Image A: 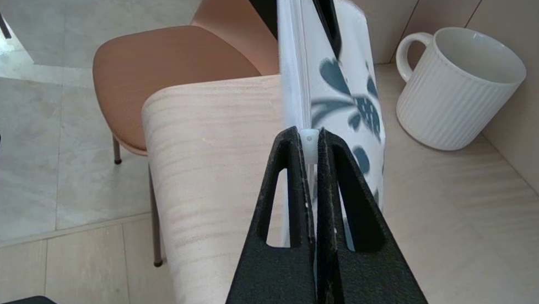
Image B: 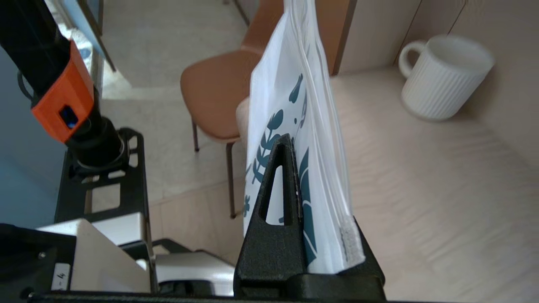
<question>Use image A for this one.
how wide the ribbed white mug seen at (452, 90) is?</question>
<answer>12.4 cm.</answer>
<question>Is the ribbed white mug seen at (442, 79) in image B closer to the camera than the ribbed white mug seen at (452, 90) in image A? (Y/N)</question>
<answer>N.</answer>
